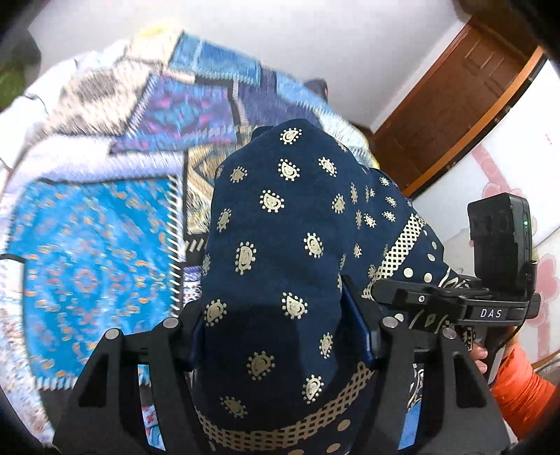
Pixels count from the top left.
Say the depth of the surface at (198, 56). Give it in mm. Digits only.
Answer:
402
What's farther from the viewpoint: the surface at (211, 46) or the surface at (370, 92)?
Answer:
surface at (370, 92)
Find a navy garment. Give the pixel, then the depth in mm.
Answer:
(280, 217), 99 mm
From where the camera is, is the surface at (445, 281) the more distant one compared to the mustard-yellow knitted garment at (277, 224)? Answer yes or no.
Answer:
no mustard-yellow knitted garment visible
